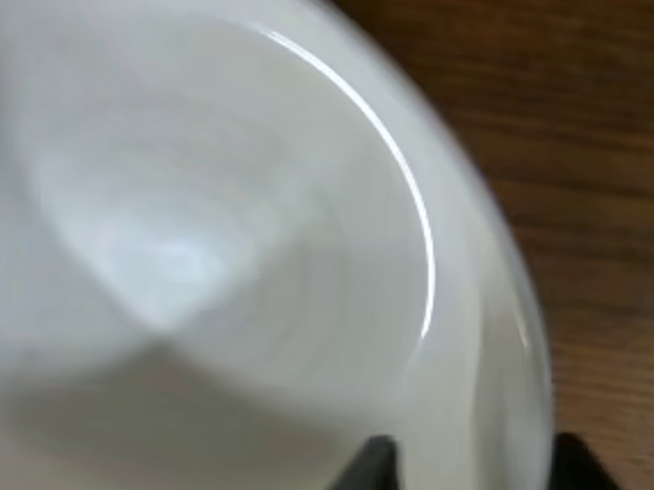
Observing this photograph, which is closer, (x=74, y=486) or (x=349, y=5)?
(x=349, y=5)

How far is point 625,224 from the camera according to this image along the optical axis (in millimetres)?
117

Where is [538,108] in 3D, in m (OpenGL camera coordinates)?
(0.033, 0.022, -0.113)

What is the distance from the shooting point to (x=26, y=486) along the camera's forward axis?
0.14m

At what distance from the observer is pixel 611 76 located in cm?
10.8

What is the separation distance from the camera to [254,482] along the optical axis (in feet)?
0.46

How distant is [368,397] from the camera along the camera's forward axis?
131 mm

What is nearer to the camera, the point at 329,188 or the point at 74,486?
the point at 329,188

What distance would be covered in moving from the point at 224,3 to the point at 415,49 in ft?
0.10

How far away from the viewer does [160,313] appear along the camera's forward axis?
135 millimetres

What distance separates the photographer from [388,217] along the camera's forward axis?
4.61 inches

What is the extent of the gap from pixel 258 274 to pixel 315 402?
26 millimetres

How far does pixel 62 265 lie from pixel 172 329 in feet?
0.07

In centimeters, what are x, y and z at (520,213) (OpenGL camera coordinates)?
(3.2, 0.5, -12.0)

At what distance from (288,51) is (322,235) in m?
0.03

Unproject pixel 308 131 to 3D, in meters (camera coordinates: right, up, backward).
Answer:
(-0.002, 0.017, -0.114)

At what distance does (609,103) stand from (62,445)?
11.1cm

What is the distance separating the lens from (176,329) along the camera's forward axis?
13.6 cm

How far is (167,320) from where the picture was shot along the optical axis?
0.14 m
